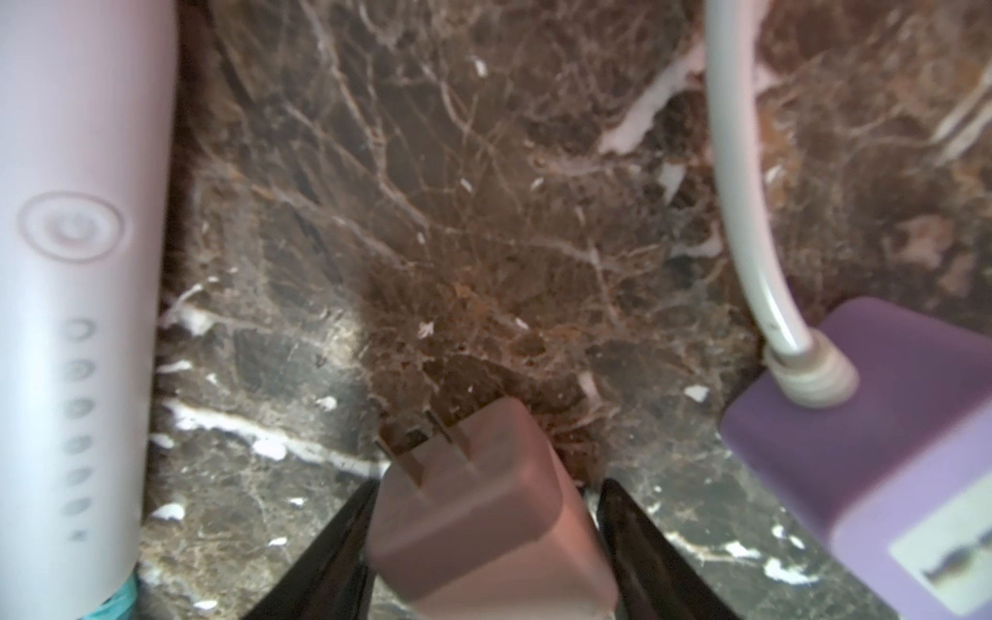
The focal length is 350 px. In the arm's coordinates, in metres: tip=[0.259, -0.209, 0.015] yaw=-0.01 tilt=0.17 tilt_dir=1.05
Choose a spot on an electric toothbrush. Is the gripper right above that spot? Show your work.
Electric toothbrush: at (88, 55)
Spot straight below the gripper: (487, 497)
Gap right in the picture ≈ -0.056 m
Gap up in the picture ≈ 0.093 m
Picture right, in the arm's axes = (cos(yaw), sin(yaw)) = (cos(-0.01), sin(-0.01)) = (1.000, -0.010)
Picture up, in the arm's axes = (-sin(yaw), cos(yaw)) = (0.010, 1.000)
Move = gap right × picture right + gap up × picture up = -0.056 × (1.000, -0.010) + 0.093 × (0.010, 1.000) = (-0.055, 0.094) m
Goal = tip + move = (0.259, -0.209) + (-0.055, 0.094) = (0.204, -0.115) m
Length of the move = √((-0.055)² + 0.094²) = 0.109 m
Lined up (within 0.02 m)? 0.109 ≥ 0.02, so no
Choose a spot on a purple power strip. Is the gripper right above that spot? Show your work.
Purple power strip: at (876, 468)
Spot straight below the gripper: (487, 497)
Gap right in the picture ≈ 0.070 m
Gap up in the picture ≈ 0.031 m
Picture right, in the arm's axes = (cos(yaw), sin(yaw)) = (cos(-0.01), sin(-0.01)) = (1.000, -0.010)
Picture up, in the arm's axes = (-sin(yaw), cos(yaw)) = (0.010, 1.000)
Move = gap right × picture right + gap up × picture up = 0.070 × (1.000, -0.010) + 0.031 × (0.010, 1.000) = (0.070, 0.030) m
Goal = tip + move = (0.259, -0.209) + (0.070, 0.030) = (0.329, -0.179) m
Length of the move = √(0.070² + 0.030²) = 0.076 m
Lined up (within 0.02 m)? 0.076 ≥ 0.02, so no
